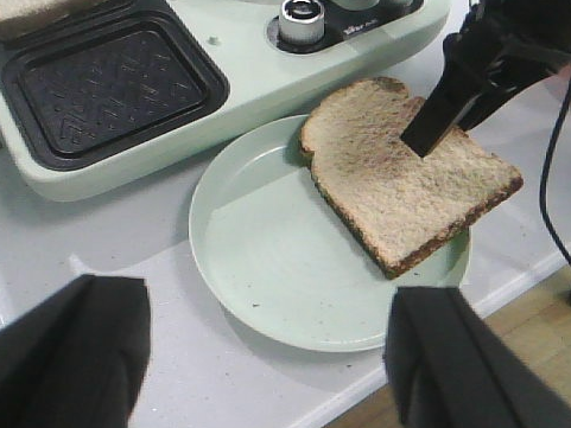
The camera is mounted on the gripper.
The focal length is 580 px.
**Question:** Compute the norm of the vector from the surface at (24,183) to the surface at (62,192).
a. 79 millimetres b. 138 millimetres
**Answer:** a

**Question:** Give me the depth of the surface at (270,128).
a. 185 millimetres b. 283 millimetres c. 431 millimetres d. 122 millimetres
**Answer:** c

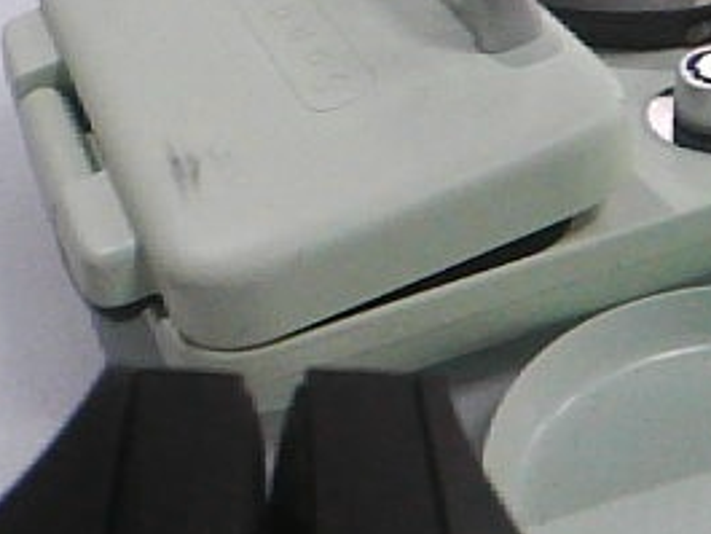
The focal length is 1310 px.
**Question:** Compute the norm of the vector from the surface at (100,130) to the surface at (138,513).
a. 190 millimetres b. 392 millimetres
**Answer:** b

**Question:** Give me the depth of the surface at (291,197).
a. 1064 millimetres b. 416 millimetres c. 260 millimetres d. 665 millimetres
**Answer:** b

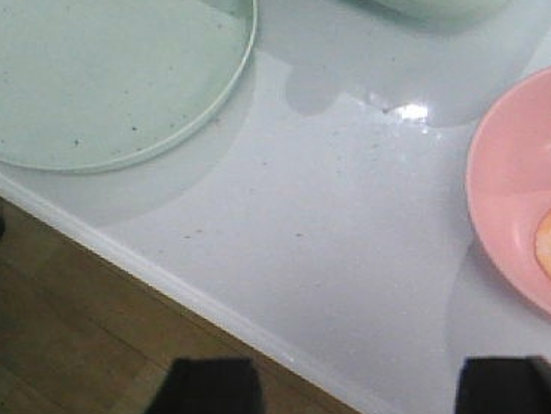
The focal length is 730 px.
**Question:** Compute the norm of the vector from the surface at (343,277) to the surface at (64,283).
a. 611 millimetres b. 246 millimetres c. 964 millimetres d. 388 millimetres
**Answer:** c

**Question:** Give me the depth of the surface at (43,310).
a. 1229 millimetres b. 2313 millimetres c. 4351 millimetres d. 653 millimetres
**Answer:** a

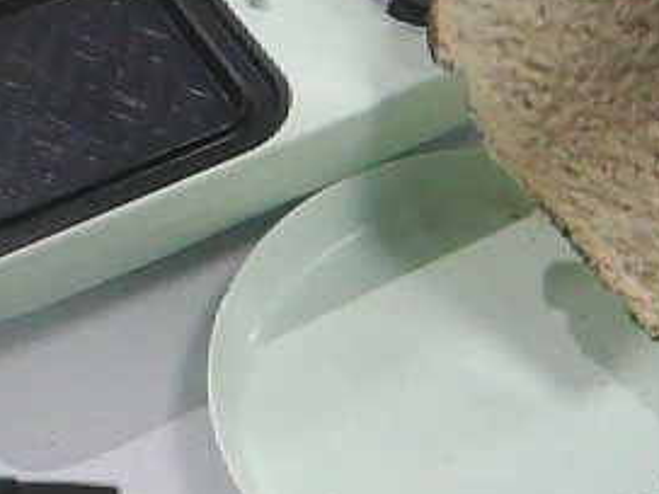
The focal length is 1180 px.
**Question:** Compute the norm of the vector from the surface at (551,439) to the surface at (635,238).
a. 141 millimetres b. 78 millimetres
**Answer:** b

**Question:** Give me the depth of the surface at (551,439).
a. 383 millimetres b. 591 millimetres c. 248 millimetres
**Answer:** a

